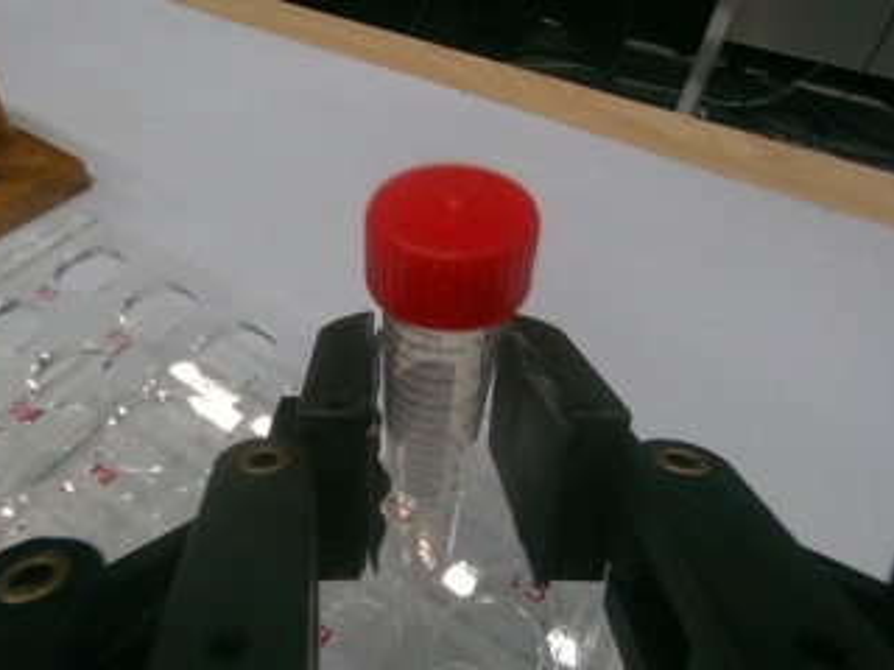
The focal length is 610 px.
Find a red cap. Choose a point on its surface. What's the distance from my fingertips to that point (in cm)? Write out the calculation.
Where the fingertips would meet: at (424, 369), depth: about 11.2 cm
Red cap: at (453, 216), depth: about 6.3 cm
Ahead = object depth - fingertip depth = 6.3 - 11.2 = -4.9 cm
Right of the fingertips: about -0.1 cm
Down from the fingertips: about -1.9 cm
Distance = sqrt(ahead^2 + right^2 + down^2) = sqrt((-4.9)^2 + (-0.1)^2 + (-1.9)^2) = 5.3 cm
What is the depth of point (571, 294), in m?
0.245
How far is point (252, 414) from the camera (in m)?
0.120
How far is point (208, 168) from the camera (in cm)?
30.5
